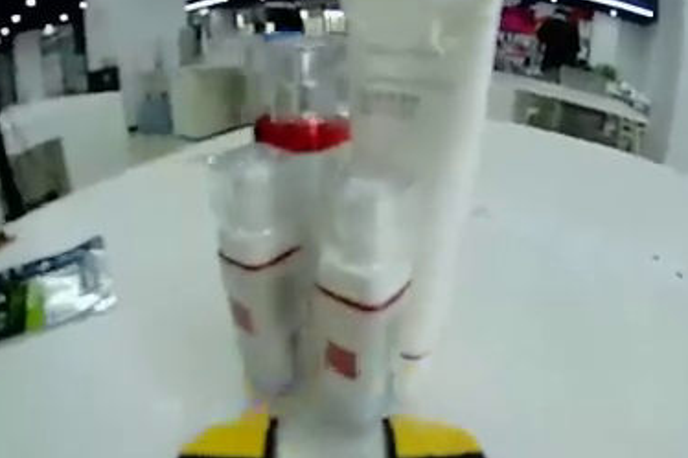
- Up or down in the image: which way must the tall white tube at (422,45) move to reach the white bottle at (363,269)?
- down
- Would the white bottle be narrow enough to fit between fingers spread 5 cm apart? Answer yes or no.
- yes
